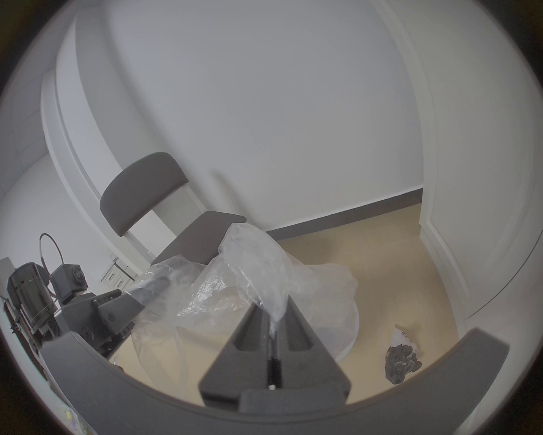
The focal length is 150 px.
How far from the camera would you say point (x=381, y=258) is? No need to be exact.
20in
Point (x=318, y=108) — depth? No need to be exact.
18in
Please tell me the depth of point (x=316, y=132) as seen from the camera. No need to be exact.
20in
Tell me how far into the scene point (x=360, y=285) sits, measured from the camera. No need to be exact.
19in
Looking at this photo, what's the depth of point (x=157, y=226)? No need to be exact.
26in
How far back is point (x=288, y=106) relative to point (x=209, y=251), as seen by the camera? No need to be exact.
6in
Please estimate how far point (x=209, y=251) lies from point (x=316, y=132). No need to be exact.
22in
